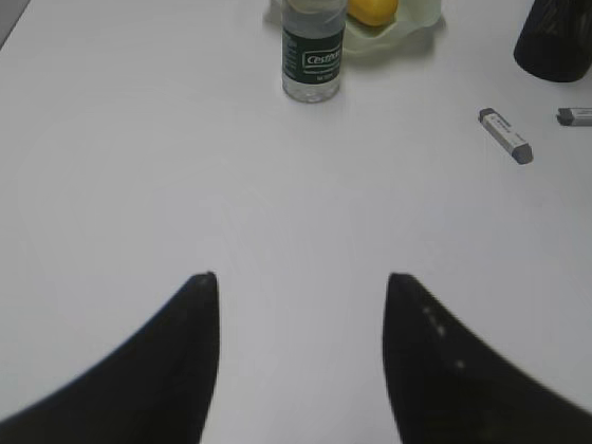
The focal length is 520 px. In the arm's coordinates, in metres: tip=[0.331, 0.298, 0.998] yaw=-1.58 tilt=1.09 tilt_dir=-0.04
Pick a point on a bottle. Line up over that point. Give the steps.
Bottle: pixel (312, 38)
Going straight down, the gripper lands: below the picture
Offset right in the picture ~ 0.024 m
Offset up in the picture ~ 0.338 m
Picture right, in the arm's axes = (cos(yaw), sin(yaw)) = (cos(-1.58), sin(-1.58)) = (-0.009, -1.000)
Picture up, in the arm's axes = (-sin(yaw), cos(yaw)) = (1.000, -0.009)
Move = offset right * picture right + offset up * picture up = 0.024 * (-0.009, -1.000) + 0.338 * (1.000, -0.009) = (0.338, -0.027) m
New position = tip + move = (0.331, 0.298) + (0.338, -0.027) = (0.669, 0.271) m
Distance to move = sqrt(0.338**2 + (-0.027)**2) = 0.339 m
Lined up already (within 0.02 m)? 0.339 >= 0.02, so no
